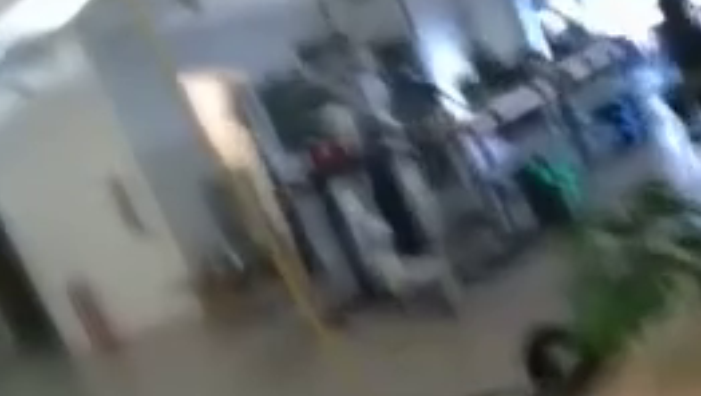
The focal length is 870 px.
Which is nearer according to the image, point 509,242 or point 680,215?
point 680,215

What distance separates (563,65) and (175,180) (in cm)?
194.1

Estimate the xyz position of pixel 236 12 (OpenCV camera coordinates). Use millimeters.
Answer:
(-518, -862, 4222)

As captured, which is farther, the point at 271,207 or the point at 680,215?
the point at 271,207

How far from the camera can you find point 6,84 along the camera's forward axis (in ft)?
14.30

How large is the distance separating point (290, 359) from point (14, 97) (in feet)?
6.06

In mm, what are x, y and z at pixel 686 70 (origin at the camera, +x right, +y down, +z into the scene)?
(427, -162, 1079)

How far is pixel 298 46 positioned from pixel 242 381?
1568 millimetres

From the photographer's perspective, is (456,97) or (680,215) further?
(456,97)

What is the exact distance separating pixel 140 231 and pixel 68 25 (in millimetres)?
1025

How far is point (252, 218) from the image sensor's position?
170.35 inches

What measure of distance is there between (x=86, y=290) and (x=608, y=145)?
2.63 meters

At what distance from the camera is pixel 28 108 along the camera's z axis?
437.7 centimetres

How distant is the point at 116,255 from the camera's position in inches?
173.96

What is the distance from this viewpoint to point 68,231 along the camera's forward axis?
14.518 ft

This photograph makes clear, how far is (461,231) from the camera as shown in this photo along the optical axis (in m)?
4.03

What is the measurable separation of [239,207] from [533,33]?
1.63 meters

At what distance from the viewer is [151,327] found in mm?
4418

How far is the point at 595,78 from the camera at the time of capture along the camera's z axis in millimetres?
3898

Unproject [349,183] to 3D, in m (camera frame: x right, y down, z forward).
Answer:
(0.004, -0.064, 4.138)

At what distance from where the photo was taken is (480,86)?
3.98 metres
